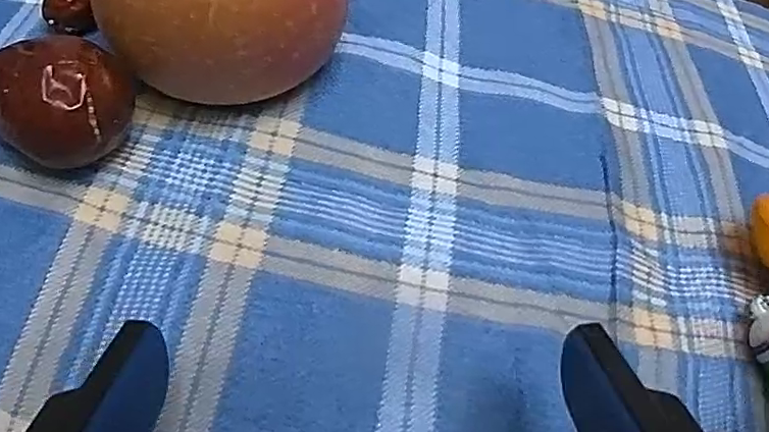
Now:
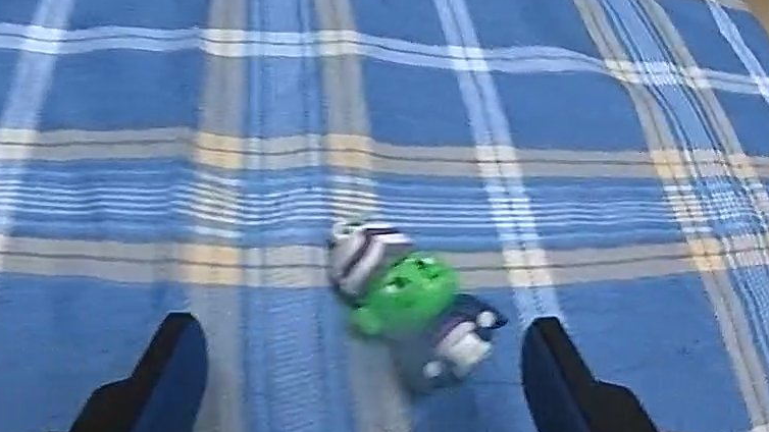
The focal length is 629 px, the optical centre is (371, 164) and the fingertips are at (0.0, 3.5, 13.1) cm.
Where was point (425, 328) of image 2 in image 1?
out of view
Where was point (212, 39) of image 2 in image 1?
[609, 108]
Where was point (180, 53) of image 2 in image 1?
[584, 116]
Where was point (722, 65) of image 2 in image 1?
out of view
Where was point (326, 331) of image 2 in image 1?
[740, 397]
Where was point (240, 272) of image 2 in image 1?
[673, 338]
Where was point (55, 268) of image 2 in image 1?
[510, 316]
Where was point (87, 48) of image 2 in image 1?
[491, 90]
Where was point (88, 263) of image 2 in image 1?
[543, 315]
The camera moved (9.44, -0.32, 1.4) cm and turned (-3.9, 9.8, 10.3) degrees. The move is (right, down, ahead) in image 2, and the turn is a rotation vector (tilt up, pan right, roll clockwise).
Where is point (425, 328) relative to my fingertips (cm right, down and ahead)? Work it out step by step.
In image 1: out of view, so can't triangulate
Depth by eye ~ 14.1 cm
Right of the camera ~ 1.3 cm
Down from the camera ~ 3.8 cm
From the fingertips = (right, down, depth) - fingertips = (1.3, 3.8, 14.1) - (0.0, 3.5, 13.1) = (1.3, 0.3, 1.0) cm
Would the fingertips close on that exact spot? maybe
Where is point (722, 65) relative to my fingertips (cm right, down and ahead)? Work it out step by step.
In image 1: out of view, so can't triangulate
Depth by eye ~ 25.0 cm
Right of the camera ~ 15.9 cm
Down from the camera ~ -4.5 cm
From the fingertips = (right, down, depth) - fingertips = (15.9, -4.5, 25.0) - (0.0, 3.5, 13.1) = (15.9, -8.0, 11.9) cm
Would the fingertips close on that exact spot? no
